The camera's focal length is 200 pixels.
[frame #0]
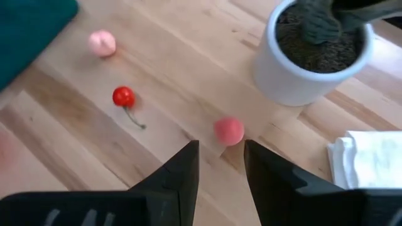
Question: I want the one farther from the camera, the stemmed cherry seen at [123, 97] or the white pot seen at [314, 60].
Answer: The stemmed cherry.

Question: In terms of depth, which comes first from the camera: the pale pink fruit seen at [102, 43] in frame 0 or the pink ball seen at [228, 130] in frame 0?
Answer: The pink ball.

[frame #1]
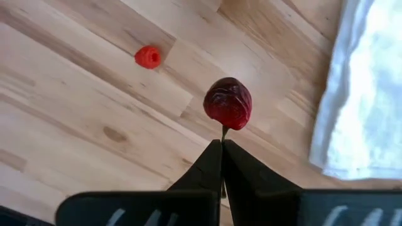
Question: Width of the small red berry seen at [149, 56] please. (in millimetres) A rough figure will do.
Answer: 27 mm.

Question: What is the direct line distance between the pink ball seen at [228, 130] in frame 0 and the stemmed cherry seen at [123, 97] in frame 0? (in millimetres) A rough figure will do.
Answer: 125 mm.

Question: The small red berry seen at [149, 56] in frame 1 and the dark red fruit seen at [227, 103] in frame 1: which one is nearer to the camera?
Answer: The dark red fruit.

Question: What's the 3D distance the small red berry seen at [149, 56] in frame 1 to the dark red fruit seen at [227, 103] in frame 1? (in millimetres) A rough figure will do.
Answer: 131 mm.

